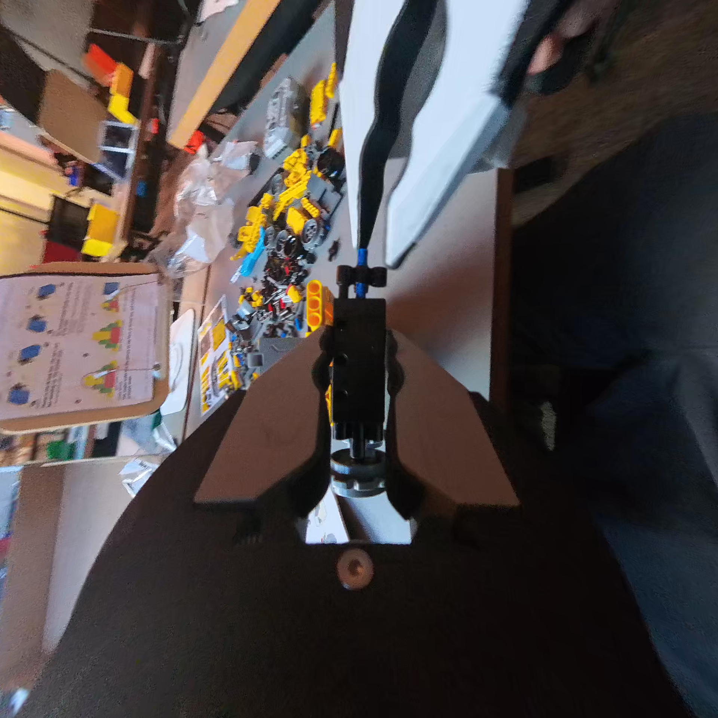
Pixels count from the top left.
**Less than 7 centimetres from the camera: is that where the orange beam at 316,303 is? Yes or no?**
No

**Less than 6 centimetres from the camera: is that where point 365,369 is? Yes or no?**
No

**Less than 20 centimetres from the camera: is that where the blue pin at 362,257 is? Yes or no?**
Yes

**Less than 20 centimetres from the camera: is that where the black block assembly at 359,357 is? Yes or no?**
Yes

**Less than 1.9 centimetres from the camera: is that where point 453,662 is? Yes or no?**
No

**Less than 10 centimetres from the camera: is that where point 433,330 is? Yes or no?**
No

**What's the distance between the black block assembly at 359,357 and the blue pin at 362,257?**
4.7 centimetres

